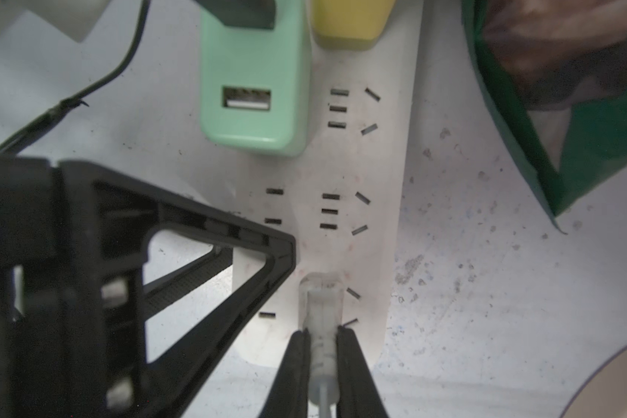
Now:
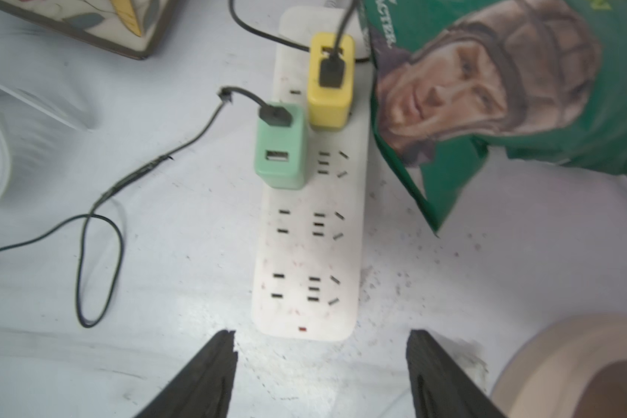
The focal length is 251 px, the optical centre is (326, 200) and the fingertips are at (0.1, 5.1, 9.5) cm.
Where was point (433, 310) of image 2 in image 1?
[504, 310]
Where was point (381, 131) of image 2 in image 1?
[489, 33]
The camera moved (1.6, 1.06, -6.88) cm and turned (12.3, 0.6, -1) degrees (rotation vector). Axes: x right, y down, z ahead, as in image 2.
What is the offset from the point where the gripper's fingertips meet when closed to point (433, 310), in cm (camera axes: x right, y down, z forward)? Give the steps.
Same point in image 1: (504, 310)
Lens distortion: small
With the camera's turn undone = (504, 310) rotated by (-12.3, -0.6, 1) degrees = (521, 385)
Parallax in x = 521 - 433 = 88 px
Pixels from centre = 521 - 326 = 195 px
Depth = (focal length × move right - pixels from centre × move ahead) / parallax = (251 × 1.6 - 195 × (-6.88)) / 88 = (401.6 - (-1341.6)) / 88 = 1743.2 / 88 = 19.8 cm
Right of the camera ≈ 8.5 cm
Down from the camera ≈ 8.1 cm
Offset = (right, down, depth) - fingertips = (8.5, 8.1, 19.8) - (0.1, 5.1, 9.5) = (8.4, 3.0, 10.3) cm
Between the fingers? no
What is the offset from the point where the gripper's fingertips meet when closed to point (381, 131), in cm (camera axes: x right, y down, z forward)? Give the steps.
Same point in image 1: (489, 33)
Lens distortion: small
With the camera's turn undone = (489, 33) rotated by (-12.3, -0.6, 1) degrees = (471, 105)
Parallax in x = 471 - 381 = 90 px
Pixels from centre = 471 - 326 = 145 px
Depth = (focal length × move right - pixels from centre × move ahead) / parallax = (251 × 1.6 - 145 × (-6.88)) / 90 = (401.6 - (-997.6)) / 90 = 1399.2 / 90 = 15.5 cm
Right of the camera ≈ 3.4 cm
Down from the camera ≈ -4.0 cm
Offset = (right, down, depth) - fingertips = (3.4, -4.0, 15.5) - (0.1, 5.1, 9.5) = (3.3, -9.1, 6.0) cm
Between the fingers? no
